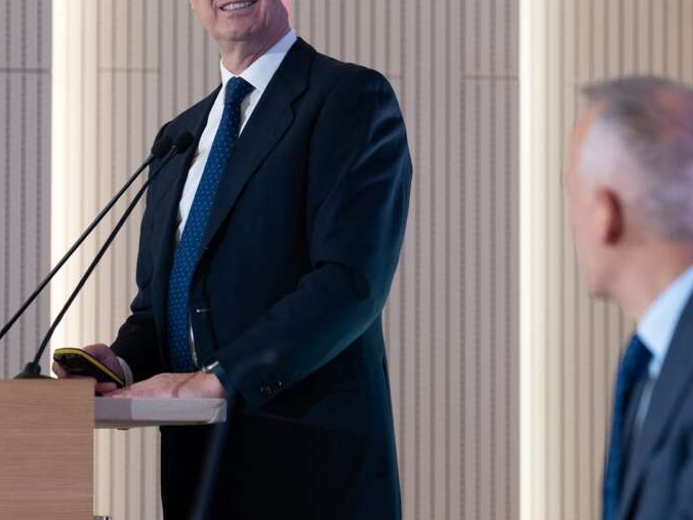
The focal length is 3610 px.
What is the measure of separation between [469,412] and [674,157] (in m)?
6.42

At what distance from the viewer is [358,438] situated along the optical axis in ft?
18.3

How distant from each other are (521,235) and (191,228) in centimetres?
419

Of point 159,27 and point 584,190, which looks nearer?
point 584,190

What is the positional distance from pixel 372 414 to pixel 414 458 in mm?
4232

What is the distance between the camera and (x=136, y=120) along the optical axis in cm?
974

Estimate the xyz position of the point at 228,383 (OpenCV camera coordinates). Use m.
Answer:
(-0.17, 0.18, 5.31)

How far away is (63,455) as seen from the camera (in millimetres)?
4816

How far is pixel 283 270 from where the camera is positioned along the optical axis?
5.68 metres

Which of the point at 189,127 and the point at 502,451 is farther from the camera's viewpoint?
the point at 502,451

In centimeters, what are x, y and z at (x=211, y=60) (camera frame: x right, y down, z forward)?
(-37, -54, 979)

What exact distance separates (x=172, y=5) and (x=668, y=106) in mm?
6392

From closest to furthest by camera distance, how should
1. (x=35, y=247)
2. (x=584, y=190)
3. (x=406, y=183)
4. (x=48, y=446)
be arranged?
(x=584, y=190) < (x=48, y=446) < (x=406, y=183) < (x=35, y=247)

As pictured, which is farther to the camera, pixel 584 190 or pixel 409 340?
pixel 409 340

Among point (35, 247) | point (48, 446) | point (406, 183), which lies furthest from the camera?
point (35, 247)

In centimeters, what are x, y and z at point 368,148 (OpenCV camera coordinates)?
(4, -18, 575)

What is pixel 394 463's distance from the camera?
5.65 metres

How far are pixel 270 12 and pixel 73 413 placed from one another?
4.43ft

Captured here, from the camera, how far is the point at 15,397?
15.8 feet

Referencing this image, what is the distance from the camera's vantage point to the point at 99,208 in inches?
379

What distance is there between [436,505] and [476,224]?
77 centimetres

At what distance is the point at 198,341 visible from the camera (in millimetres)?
5644

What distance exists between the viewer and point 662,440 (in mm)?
3328
